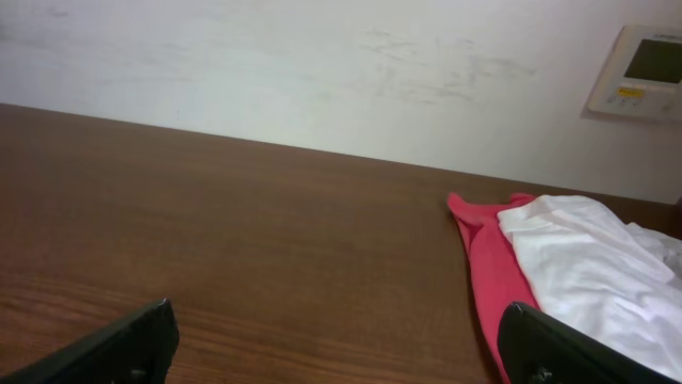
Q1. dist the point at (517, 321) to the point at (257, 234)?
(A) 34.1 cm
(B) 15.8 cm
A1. A

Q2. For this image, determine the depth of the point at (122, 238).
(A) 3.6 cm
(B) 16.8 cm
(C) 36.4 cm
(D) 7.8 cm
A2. C

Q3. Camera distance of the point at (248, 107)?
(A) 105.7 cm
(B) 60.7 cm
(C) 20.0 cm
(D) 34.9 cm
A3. B

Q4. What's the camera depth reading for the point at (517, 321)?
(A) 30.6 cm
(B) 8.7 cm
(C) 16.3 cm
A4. B

